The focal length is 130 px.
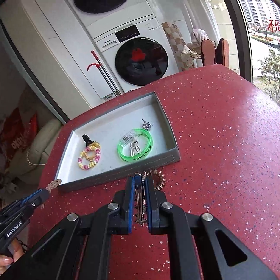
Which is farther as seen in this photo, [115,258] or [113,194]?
[113,194]

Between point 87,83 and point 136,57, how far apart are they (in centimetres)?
55.2

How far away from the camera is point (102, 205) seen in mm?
219

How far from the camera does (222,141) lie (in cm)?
20.7

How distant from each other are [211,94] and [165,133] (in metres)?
0.175

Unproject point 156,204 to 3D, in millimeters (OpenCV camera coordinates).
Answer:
(11, 40, 74)

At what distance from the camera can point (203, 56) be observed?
0.702 meters

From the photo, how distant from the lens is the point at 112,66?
1112mm

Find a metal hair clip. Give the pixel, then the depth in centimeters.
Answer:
(139, 202), 11.0 centimeters

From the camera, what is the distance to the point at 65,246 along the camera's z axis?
3.7 cm

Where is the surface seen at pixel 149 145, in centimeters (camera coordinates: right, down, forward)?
(1.7, 1.1, 24.7)

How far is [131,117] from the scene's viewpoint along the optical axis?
1.187 feet

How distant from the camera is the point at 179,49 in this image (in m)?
1.045

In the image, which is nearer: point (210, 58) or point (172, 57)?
point (210, 58)

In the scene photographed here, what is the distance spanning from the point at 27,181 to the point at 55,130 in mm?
809

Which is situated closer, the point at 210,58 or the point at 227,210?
the point at 227,210

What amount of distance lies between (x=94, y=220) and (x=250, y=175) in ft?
0.703

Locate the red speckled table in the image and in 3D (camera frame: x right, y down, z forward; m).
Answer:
(238,151), at (0.169, 0.016, 0.180)

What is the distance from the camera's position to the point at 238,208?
12.7cm
